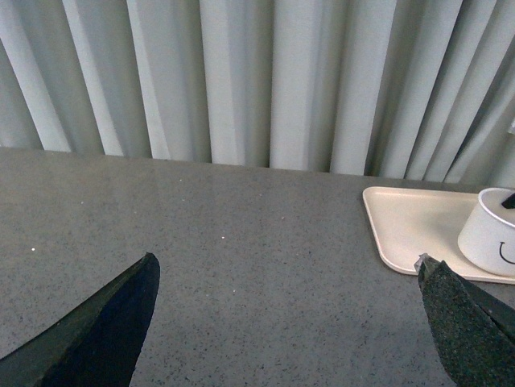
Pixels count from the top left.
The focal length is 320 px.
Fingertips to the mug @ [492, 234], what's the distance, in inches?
16.5 in.
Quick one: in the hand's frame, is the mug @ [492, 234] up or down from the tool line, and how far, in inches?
6.8 in down.
